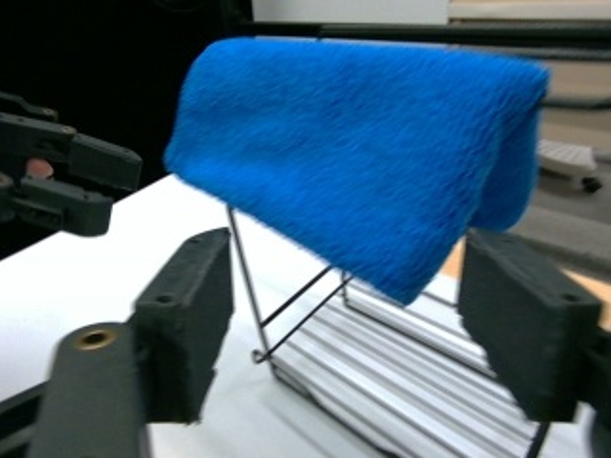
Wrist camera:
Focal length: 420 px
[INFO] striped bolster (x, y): not found
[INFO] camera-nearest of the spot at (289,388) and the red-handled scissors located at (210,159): not in this picture
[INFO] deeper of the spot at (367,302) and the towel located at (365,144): the spot at (367,302)
